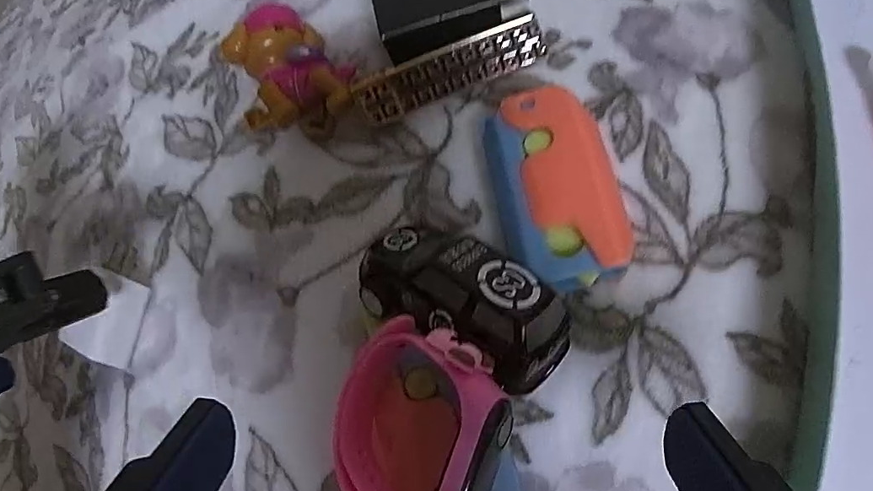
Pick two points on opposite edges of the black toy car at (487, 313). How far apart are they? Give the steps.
Physical size ≈ 7.1 cm
Endpoints: (370, 246), (563, 356)
Apparent size = sqrt((563 - 370)^2 + (356 - 246)^2) = 222 px
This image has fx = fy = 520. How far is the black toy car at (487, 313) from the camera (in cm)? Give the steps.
Distance = focal length * physical size / apparent size = 520 * 7.1 / 222 = 16.6 cm
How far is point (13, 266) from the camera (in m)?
0.12
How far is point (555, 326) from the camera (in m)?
0.15
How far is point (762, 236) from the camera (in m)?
0.16
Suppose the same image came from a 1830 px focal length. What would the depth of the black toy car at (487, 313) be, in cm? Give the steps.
Distance = focal length * physical size / apparent size = 1830 * 7.1 / 222 = 58.5 cm
